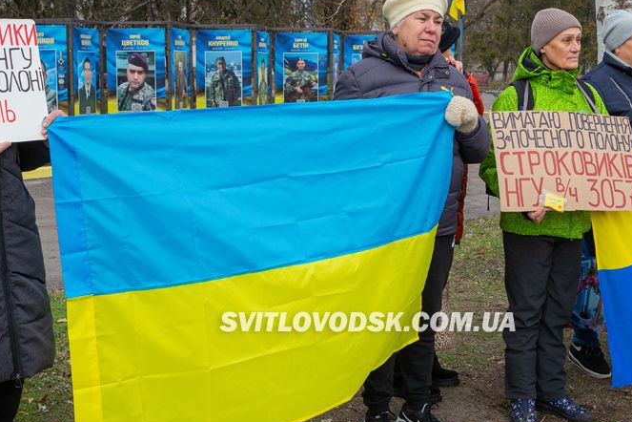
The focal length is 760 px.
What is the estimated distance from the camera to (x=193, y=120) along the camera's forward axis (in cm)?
272

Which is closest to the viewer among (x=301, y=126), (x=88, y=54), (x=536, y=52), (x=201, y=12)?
(x=301, y=126)

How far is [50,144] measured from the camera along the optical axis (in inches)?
96.0

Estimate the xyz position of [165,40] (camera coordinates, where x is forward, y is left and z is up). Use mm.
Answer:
(10478, 2065, 2347)

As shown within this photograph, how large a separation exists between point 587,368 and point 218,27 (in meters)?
7.99

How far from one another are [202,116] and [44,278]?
0.74 meters

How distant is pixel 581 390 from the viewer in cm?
393

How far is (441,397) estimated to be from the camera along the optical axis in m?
3.74

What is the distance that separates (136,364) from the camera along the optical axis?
8.46 feet

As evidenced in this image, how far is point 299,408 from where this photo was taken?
9.67 ft

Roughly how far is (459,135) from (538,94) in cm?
50

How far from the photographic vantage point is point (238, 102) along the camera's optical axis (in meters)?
11.2

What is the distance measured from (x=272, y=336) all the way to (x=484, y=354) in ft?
6.30

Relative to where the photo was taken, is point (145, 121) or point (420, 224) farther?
point (420, 224)

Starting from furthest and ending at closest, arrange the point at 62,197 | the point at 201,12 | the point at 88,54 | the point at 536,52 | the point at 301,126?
the point at 201,12 > the point at 88,54 > the point at 536,52 > the point at 301,126 > the point at 62,197

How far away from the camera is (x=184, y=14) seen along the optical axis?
508 inches

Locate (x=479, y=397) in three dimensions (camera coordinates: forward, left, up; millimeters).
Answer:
(3830, -813, -920)

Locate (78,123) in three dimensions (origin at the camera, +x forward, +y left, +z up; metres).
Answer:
(2.50, 0.76, 0.28)

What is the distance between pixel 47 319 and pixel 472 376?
2347 mm

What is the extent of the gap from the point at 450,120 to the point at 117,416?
1.67 meters

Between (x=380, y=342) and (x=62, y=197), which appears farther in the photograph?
(x=380, y=342)

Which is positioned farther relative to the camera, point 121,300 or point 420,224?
point 420,224

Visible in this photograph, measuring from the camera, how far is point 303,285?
2908mm
